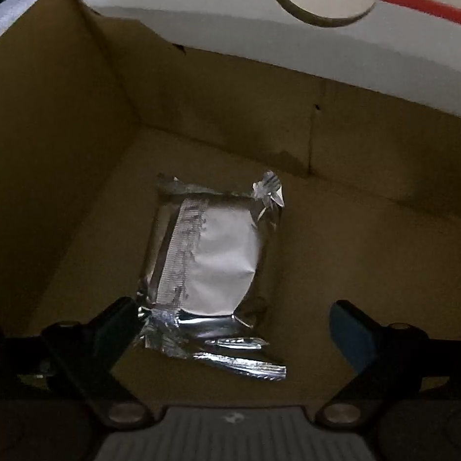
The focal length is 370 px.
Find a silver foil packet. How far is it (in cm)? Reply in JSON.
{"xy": [201, 295], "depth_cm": 14.2}
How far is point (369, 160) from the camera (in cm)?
15.7
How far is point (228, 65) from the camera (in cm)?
14.4
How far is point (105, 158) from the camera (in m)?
0.210
